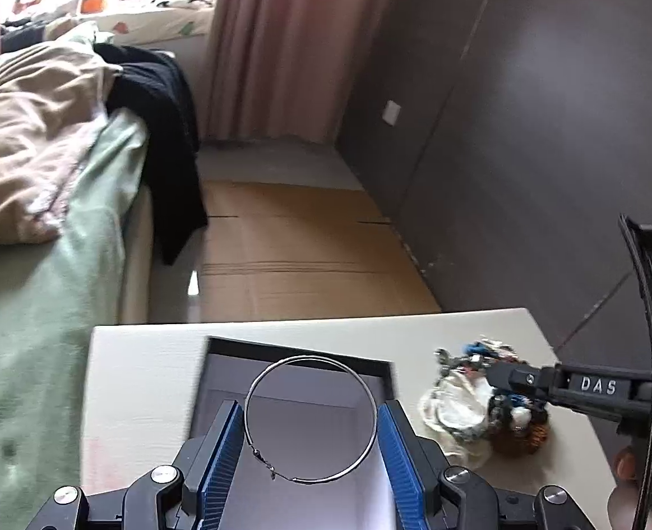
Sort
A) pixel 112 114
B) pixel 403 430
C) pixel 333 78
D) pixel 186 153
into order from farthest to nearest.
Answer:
pixel 333 78, pixel 186 153, pixel 112 114, pixel 403 430

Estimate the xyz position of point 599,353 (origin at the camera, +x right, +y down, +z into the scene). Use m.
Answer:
(0.557, 0.149, 0.517)

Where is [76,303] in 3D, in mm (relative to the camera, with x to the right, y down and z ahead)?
(-204, 24, 228)

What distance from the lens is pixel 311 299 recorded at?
0.91 meters

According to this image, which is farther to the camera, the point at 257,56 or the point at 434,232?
the point at 257,56

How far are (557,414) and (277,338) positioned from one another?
0.913ft

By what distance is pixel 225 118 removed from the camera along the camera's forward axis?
4.484 ft

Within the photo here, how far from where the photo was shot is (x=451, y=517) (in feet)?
0.19

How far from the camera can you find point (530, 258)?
0.71 metres

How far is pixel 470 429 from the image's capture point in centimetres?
20.3

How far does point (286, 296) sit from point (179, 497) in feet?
2.75

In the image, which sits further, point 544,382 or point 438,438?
point 438,438

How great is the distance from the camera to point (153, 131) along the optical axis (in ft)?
2.02

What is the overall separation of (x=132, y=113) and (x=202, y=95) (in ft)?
2.83

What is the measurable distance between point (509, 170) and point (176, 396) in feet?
2.84

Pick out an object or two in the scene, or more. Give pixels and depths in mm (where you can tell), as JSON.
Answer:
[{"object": "dark wall", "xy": [559, 114], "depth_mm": 605}, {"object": "open black box", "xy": [216, 372], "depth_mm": 164}, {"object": "thin silver hoop", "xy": [309, 419]}]

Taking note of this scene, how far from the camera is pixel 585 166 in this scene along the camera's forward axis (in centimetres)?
56.0

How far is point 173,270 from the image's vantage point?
86.6 centimetres
